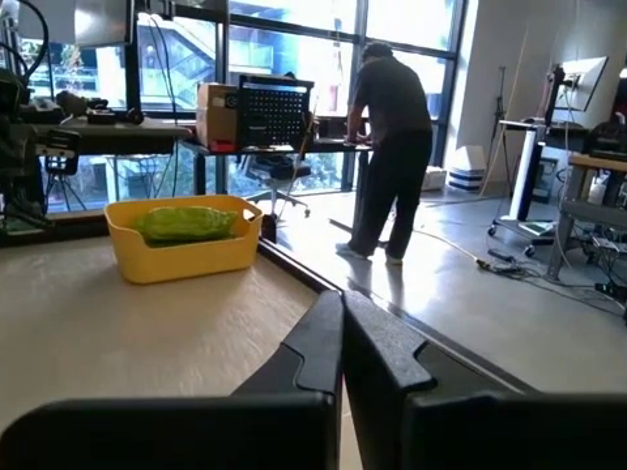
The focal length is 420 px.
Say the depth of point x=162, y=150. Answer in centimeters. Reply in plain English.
The distance from the camera to point x=162, y=150 is 110.0 cm.
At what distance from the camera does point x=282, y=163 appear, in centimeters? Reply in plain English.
Looking through the camera, point x=282, y=163 is about 387.1 cm away.
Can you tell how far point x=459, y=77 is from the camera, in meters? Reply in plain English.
Point x=459, y=77 has a depth from the camera of 5.392 m.
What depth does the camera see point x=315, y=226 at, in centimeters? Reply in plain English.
The estimated depth of point x=315, y=226 from the camera is 384.2 cm.
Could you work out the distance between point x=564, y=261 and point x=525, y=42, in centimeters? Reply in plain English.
Between point x=564, y=261 and point x=525, y=42, the distance is 355.5 cm.
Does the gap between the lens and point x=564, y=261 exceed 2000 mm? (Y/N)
Y
